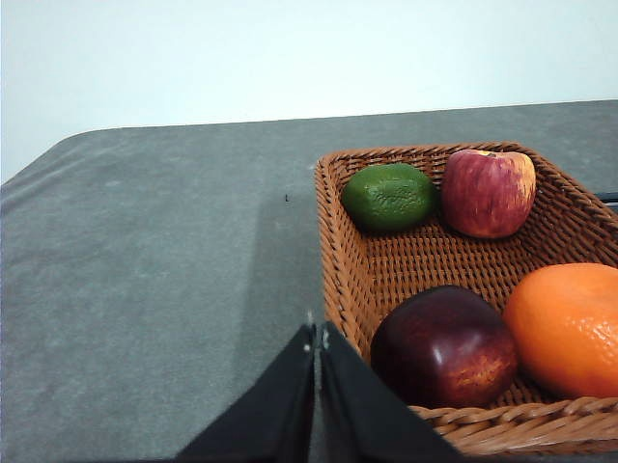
closest between the dark red fruit at (x=445, y=347) and the green fruit at (x=388, y=197) = the dark red fruit
closest between the point at (x=170, y=200) and the red-yellow apple at (x=489, y=192) = the red-yellow apple at (x=489, y=192)
closest between the orange fruit at (x=566, y=328) and the point at (x=19, y=37) = the orange fruit at (x=566, y=328)
closest between the point at (x=213, y=271) and the point at (x=351, y=103) = the point at (x=213, y=271)
closest between the point at (x=434, y=206) and the point at (x=46, y=95) = the point at (x=434, y=206)
the point at (x=24, y=109) observed depth = 70.7 centimetres
